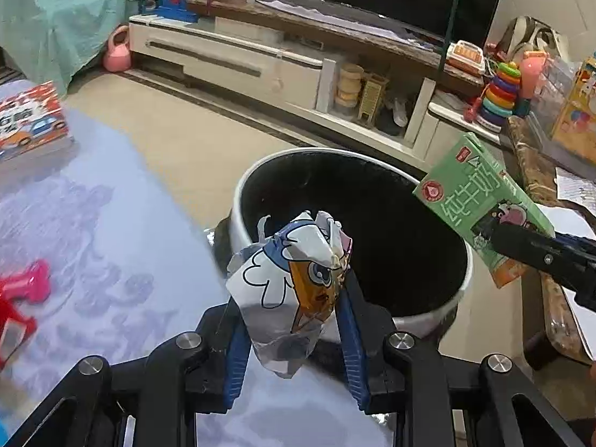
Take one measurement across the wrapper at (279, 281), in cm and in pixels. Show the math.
Physical size: about 3.6 cm
Edges: (233, 258), (333, 309)
Apparent size = sqrt((333 - 233)^2 + (309 - 258)^2) = 112 px
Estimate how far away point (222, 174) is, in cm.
110.3
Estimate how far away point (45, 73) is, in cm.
124.7
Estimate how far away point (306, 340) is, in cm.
10.3
